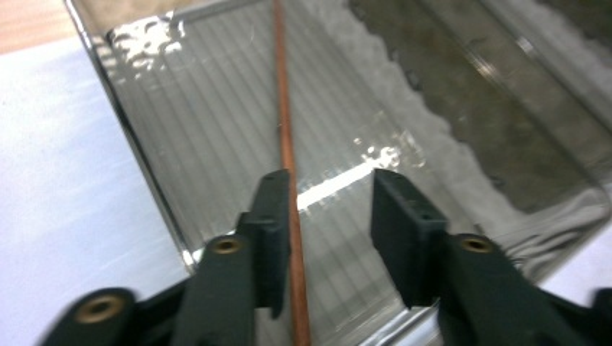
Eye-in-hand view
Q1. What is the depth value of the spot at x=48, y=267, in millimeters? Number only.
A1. 156

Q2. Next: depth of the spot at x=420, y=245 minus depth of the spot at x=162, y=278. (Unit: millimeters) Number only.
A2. -86

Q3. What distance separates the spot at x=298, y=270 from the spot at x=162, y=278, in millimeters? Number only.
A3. 70

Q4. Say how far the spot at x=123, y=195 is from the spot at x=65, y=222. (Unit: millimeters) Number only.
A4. 31

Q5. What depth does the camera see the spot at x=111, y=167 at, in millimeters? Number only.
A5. 181

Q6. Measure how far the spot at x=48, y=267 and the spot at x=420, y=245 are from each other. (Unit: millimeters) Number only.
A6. 179

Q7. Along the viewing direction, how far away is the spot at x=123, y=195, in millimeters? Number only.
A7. 175

